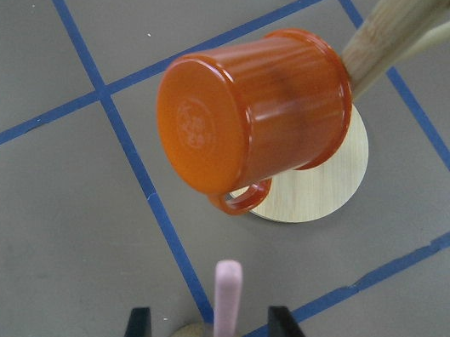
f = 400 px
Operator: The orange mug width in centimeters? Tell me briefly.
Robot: 6.1 cm wide.
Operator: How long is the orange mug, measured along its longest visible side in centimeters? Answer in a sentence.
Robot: I make the orange mug about 9.3 cm.
